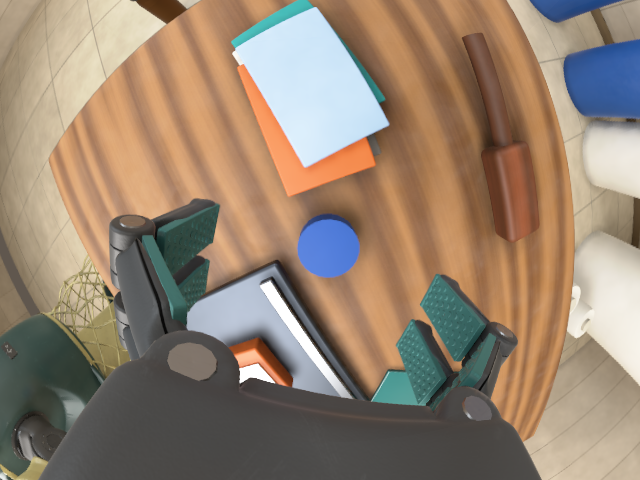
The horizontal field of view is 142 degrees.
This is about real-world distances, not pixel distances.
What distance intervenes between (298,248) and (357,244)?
53mm

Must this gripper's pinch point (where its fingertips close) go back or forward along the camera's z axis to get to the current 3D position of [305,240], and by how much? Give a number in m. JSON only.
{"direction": "forward", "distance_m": 0.100}

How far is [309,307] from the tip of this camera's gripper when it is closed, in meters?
0.158

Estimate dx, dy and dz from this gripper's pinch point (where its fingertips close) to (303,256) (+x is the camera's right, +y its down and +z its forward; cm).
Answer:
(-1.4, -0.8, 10.5)

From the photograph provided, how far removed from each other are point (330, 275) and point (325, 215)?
0.183 feet

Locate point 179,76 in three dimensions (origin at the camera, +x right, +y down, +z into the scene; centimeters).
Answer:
(-14.1, -16.4, 19.6)

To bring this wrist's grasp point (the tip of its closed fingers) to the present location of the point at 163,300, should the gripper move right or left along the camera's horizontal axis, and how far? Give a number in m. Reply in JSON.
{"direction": "left", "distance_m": 0.031}

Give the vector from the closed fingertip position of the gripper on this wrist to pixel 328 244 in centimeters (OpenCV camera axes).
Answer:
(0.8, -1.9, 10.0)

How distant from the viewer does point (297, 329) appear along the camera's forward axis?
258mm

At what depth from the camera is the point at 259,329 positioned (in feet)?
0.890

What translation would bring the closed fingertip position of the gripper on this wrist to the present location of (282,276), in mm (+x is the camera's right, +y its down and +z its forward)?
(-36, 13, 122)

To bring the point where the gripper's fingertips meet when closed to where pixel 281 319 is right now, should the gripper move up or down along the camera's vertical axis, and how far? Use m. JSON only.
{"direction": "down", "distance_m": 0.063}

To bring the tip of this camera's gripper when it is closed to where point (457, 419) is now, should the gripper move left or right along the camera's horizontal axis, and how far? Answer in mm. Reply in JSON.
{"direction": "right", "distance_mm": 27}

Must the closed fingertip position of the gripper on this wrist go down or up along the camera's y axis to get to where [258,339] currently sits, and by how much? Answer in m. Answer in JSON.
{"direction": "down", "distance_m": 0.089}

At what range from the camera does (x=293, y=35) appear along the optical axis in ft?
0.558

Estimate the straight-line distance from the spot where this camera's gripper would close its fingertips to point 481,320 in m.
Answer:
0.078

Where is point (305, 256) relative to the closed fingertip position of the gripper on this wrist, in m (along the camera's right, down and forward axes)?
(-0.012, -0.008, 0.105)

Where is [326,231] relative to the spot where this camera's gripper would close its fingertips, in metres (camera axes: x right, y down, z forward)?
(0.006, -0.030, 0.096)

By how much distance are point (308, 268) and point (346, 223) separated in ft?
0.177

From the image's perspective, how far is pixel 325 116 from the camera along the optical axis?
0.195 m
